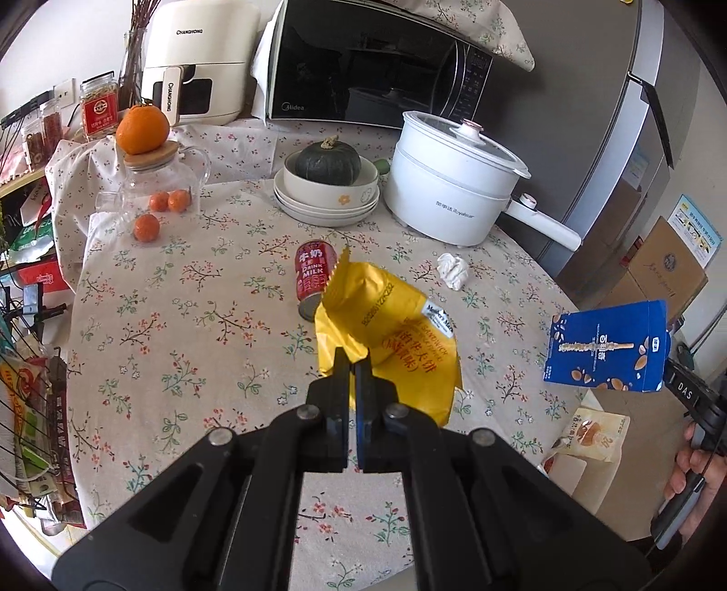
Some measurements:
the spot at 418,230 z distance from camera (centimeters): 45.0
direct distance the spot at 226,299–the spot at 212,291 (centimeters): 2.4
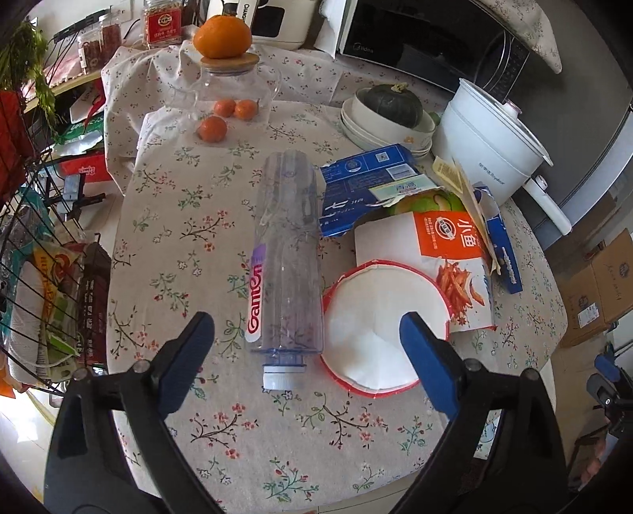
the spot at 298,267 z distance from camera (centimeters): 18.2
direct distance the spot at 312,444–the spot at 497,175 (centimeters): 47.0
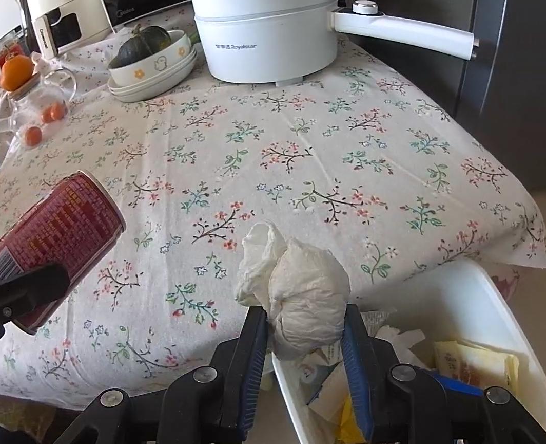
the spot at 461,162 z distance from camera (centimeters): 29.3
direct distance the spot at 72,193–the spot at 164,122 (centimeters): 31.9
